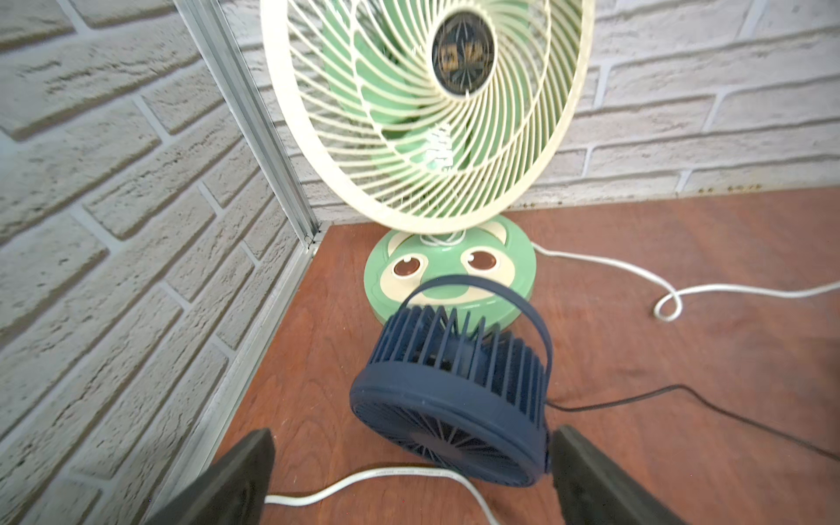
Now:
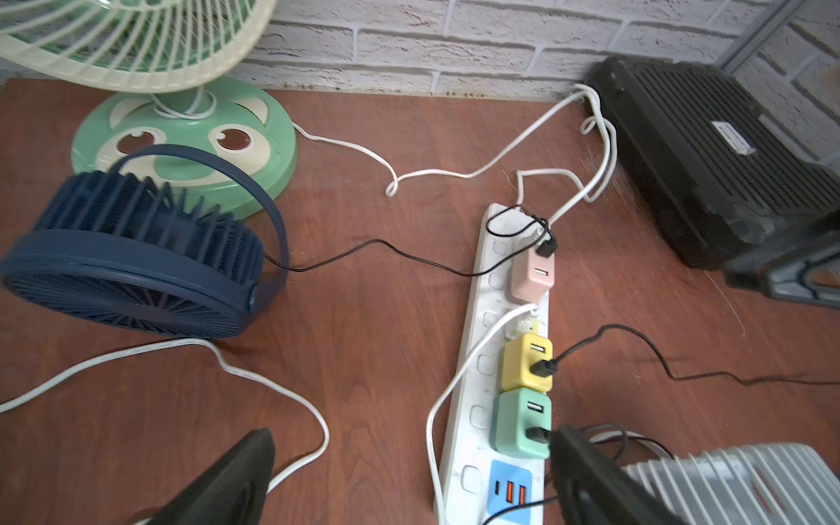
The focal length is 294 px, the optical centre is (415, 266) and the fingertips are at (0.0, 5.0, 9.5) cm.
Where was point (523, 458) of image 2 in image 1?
out of view
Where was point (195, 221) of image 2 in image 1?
[479, 346]
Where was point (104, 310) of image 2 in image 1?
[401, 434]
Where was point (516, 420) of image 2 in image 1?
out of view
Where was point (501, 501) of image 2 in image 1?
out of view
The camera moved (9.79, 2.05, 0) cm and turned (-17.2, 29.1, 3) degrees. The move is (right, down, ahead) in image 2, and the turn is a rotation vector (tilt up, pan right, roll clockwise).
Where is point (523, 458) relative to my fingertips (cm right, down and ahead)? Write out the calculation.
Same point in image 1: out of view, so can't triangulate
Estimated depth: about 23.4 cm
Right of the camera: about 8.7 cm
Down from the camera: about 14.4 cm
Offset = (right, down, depth) - fingertips = (8.7, 14.4, 23.4) - (0.0, 5.0, 9.5) = (8.7, 9.4, 13.9) cm
If I closed now, would that point be between the fingertips? no
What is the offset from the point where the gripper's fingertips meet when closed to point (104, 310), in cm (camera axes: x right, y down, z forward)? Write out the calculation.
Same point in image 1: (401, 434)
Lens distortion: small
Corrected for the turn = (401, 434) rotated by (17.2, -29.1, -3) degrees = (252, 351)
Disparity in x = 252 - 104 = 148 px
Pixels from centre = 252 - 415 = -163 px
Depth = (focal length * move right - pixels from centre * move ahead) / disparity = (294 * 9.79 - (-163) * 0) / 148 = (2878.26 - 0) / 148 = 2878.26 / 148 = 19.4 cm
Right of the camera: about -20.6 cm
Down from the camera: about 2.7 cm
Offset = (right, down, depth) - fingertips = (-20.6, 2.7, 19.4) - (0.0, 5.0, 9.5) = (-20.6, -2.3, 9.9) cm
If I closed now, would that point be between the fingertips? no
